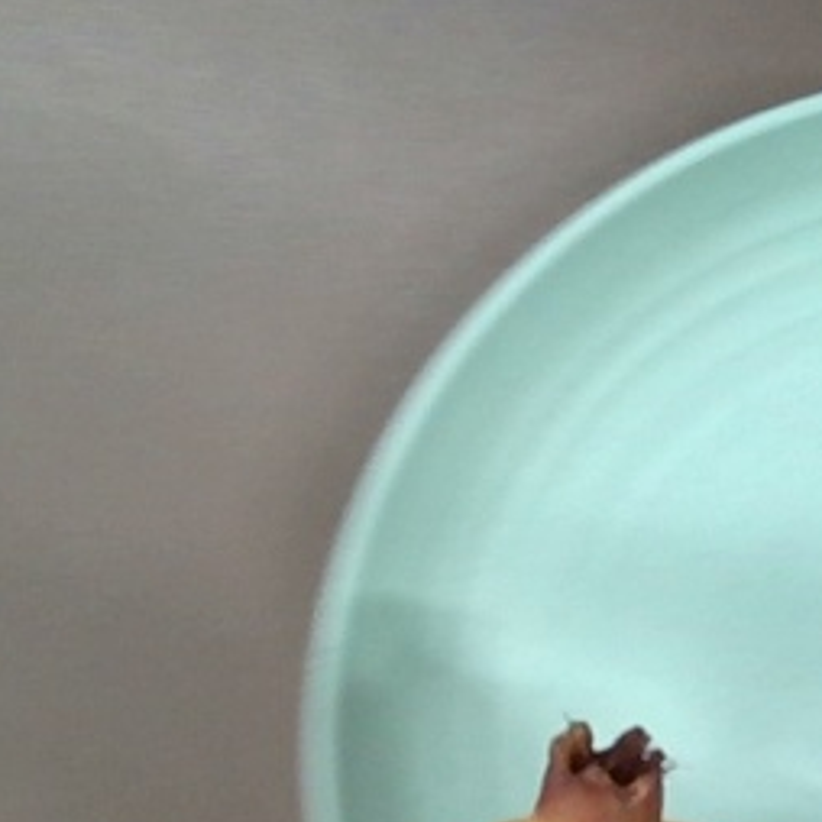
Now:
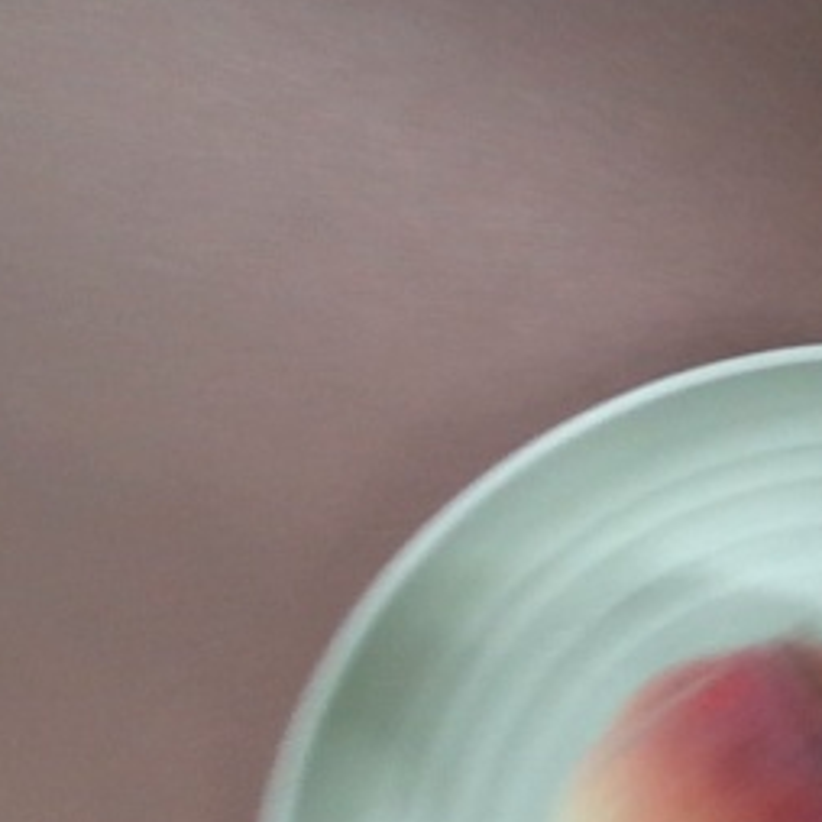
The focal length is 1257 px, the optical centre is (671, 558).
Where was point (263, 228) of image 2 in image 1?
[165, 41]
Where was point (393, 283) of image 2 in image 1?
[328, 87]
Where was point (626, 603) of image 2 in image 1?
[645, 416]
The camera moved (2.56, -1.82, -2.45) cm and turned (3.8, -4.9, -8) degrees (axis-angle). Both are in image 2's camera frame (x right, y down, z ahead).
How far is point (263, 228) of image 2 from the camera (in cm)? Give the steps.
Match in image 1: (165, 41)
Lens distortion: small
With the camera's turn undone = (165, 41) rotated by (-3.8, 4.9, 8) degrees = (363, 94)
Parallax in y = 94 − 228 = -134 px
Pixels from centre = 94 − 558 = -464 px
Depth = (focal length × move down − pixels from centre × move ahead) ÷ parallax = (1257 × (-1.82) − (-464) × (-2.45)) ÷ (-134) = (-2287.74 − 1136.8) ÷ (-134) = -3424.54 ÷ (-134) = 25.6 cm
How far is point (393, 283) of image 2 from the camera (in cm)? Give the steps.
Match in image 1: (328, 87)
Lens distortion: small
With the camera's turn undone = (328, 87) rotated by (-3.8, 4.9, 8) degrees = (507, 153)
Parallax in y = 153 − 283 = -130 px
Pixels from centre = 153 − 558 = -405 px
Depth = (focal length × move down − pixels from centre × move ahead) ÷ parallax = (1257 × (-1.82) − (-405) × (-2.45)) ÷ (-130) = (-2287.74 − 992.25) ÷ (-130) = -3279.99 ÷ (-130) = 25.2 cm
